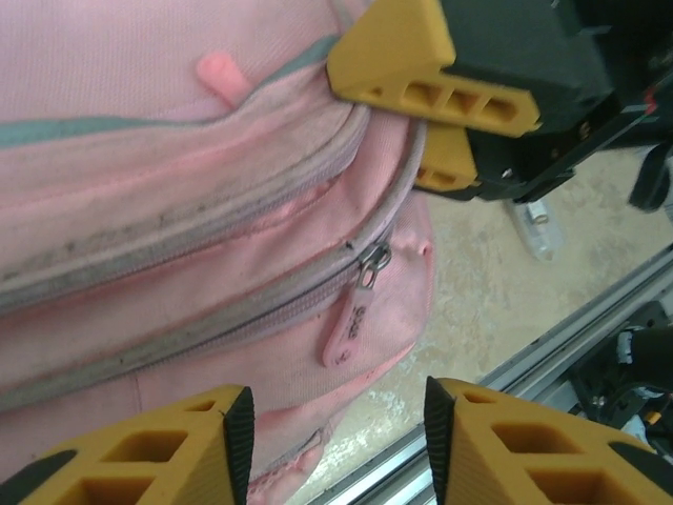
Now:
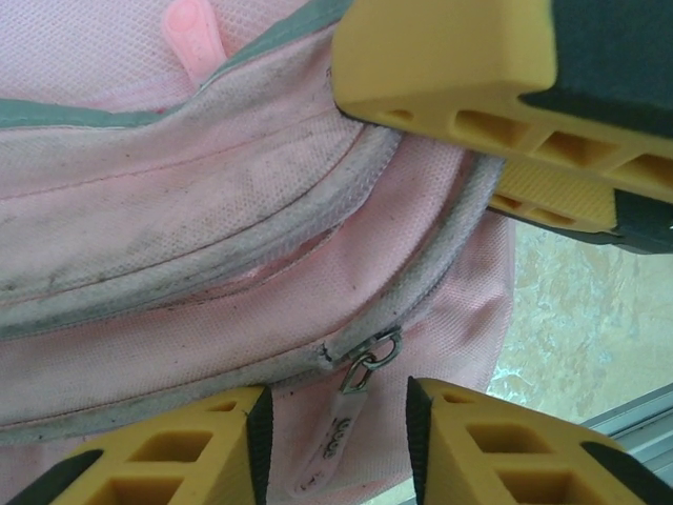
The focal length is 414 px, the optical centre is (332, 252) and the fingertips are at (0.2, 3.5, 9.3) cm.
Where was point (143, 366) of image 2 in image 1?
[214, 284]
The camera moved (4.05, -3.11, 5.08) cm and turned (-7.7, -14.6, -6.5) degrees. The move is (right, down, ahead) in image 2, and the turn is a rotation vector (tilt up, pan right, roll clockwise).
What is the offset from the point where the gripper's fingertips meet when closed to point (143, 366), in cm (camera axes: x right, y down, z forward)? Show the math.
Match in image 1: (214, 284)
Lens distortion: small
With the camera's turn undone = (214, 284) rotated by (7.7, 14.6, 6.5) degrees = (323, 221)
Disparity in x = 323 - 143 = 180 px
Pixels from centre = 323 - 332 = -9 px
Depth = (focal length * move right - pixels from centre * move ahead) / disparity = (414 * 4.05 - (-9) * 5.08) / 180 = (1676.7 - (-45.72)) / 180 = 1722.42 / 180 = 9.6 cm
Right of the camera = (x - centre x) * depth / focal length = (143 - 332) * 9.6 / 414 = -4.4 cm
Down from the camera = (y - centre y) * depth / focal length = (366 - 252) * 9.6 / 414 = 2.6 cm
From the fingertips = (right, down, depth) - fingertips = (-4.4, 2.6, 9.6) - (0.2, 3.5, 9.3) = (-4.6, -0.9, 0.3) cm
Is that point where the fingertips would close? maybe
